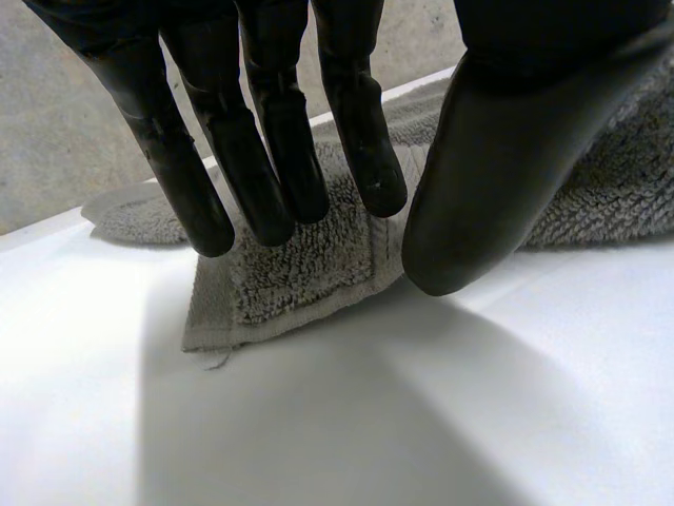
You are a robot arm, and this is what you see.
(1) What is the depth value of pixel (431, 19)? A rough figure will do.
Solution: 66 cm.
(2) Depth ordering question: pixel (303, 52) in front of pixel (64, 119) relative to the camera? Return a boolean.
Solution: False
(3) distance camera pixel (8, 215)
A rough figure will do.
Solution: 51 cm.
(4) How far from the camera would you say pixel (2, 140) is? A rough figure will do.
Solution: 49 cm.
